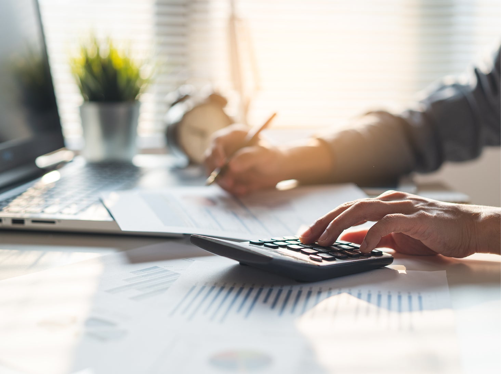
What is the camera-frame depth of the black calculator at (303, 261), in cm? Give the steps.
Edge pixels: (189, 239), (393, 261)
Real size across the view ≈ 19.0 cm
Apparent size = √((393 − 189)² + (261 − 239)²) = 205 px
Focal length ≈ 470 px
Distance = focal length × real size / apparent size = 470 × 19.0 / 205 = 43.6 cm
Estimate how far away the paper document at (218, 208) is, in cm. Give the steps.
Edge pixels: (102, 199), (367, 196)
Real size across the view ≈ 37.5 cm
Apparent size = √((367 − 102)² + (199 − 196)²) = 265 px
Distance = focal length × real size / apparent size = 470 × 37.5 / 265 = 66.5 cm
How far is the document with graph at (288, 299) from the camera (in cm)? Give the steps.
Edge pixels: (170, 290), (451, 302)
Real size across the view ≈ 23.8 cm
Apparent size = √((451 − 170)² + (302 − 290)²) = 281 px
Distance = focal length × real size / apparent size = 470 × 23.8 / 281 = 39.8 cm
